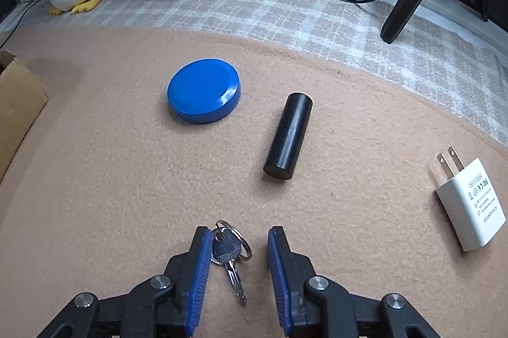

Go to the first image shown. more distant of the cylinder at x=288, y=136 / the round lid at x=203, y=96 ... The round lid
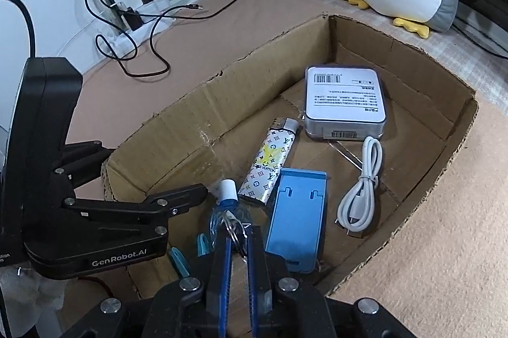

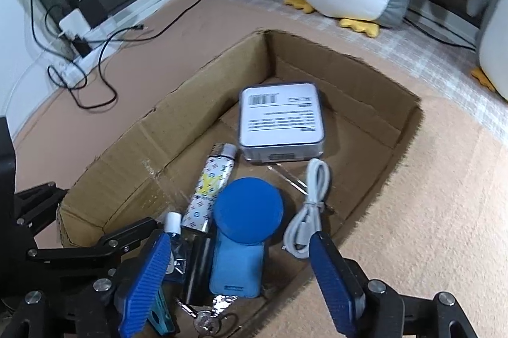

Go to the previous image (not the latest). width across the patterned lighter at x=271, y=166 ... 0.023 m
